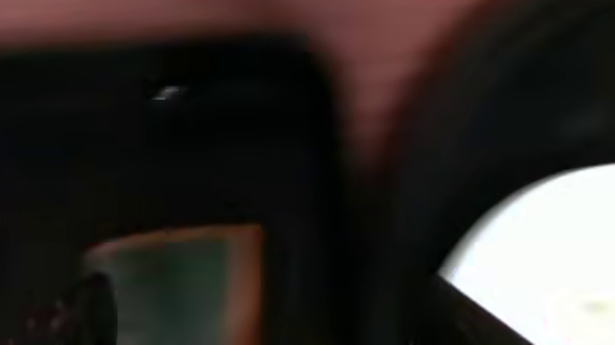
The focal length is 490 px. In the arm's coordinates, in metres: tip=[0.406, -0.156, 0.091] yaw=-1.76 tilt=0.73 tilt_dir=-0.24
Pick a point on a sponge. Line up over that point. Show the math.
Sponge: pixel (180, 299)
Where the gripper would land: (249, 283)
Offset right in the picture ≈ -0.026 m
Offset up in the picture ≈ -0.006 m
Picture right, in the arm's axes = (cos(yaw), sin(yaw)) = (cos(-1.76), sin(-1.76)) = (-0.188, -0.982)
Picture up, in the arm's axes = (-sin(yaw), cos(yaw)) = (0.982, -0.188)
Move = offset right × picture right + offset up × picture up = -0.026 × (-0.188, -0.982) + (-0.006) × (0.982, -0.188) = (-0.001, 0.027) m
Target = tip + move = (0.406, -0.156) + (-0.001, 0.027) = (0.405, -0.129) m
Distance to move = √((-0.001)² + 0.027²) = 0.027 m
Already lined up (within 0.02 m)? 0.027 ≥ 0.02, so no
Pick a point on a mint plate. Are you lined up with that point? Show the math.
Mint plate: pixel (603, 278)
Where the gripper would land: (249, 283)
Offset right in the picture ≈ 0.140 m
Offset up in the picture ≈ 0.003 m
Picture right, in the arm's axes = (cos(yaw), sin(yaw)) = (cos(-1.76), sin(-1.76)) = (-0.188, -0.982)
Picture up, in the arm's axes = (-sin(yaw), cos(yaw)) = (0.982, -0.188)
Move = offset right × picture right + offset up × picture up = 0.140 × (-0.188, -0.982) + 0.003 × (0.982, -0.188) = (-0.023, -0.138) m
Target = tip + move = (0.406, -0.156) + (-0.023, -0.138) = (0.383, -0.294) m
Distance to move = √((-0.023)² + (-0.138)²) = 0.140 m
Lined up (within 0.02 m)? 0.140 ≥ 0.02, so no
